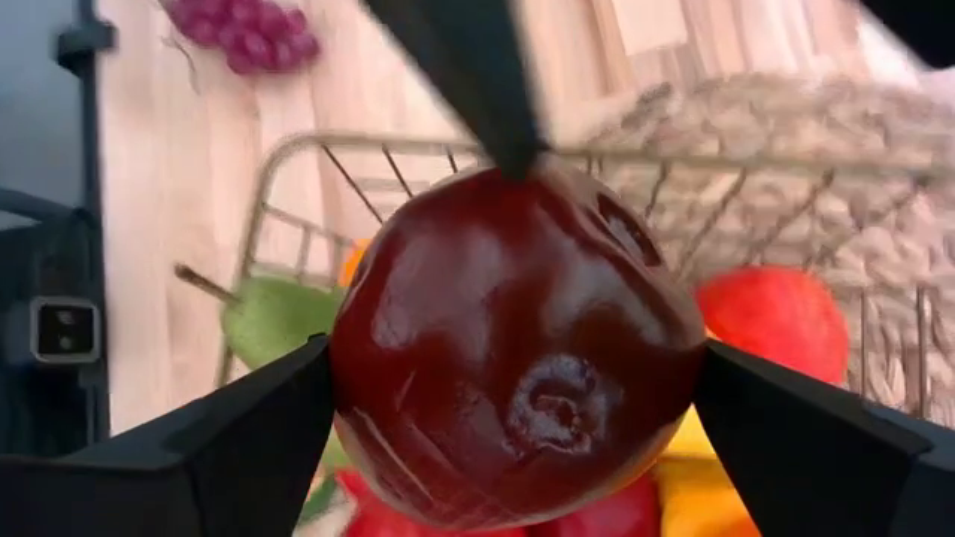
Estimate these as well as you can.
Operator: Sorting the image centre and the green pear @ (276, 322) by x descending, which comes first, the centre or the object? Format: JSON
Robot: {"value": "the centre"}
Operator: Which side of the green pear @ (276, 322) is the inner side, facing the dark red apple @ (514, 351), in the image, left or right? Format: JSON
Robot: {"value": "right"}
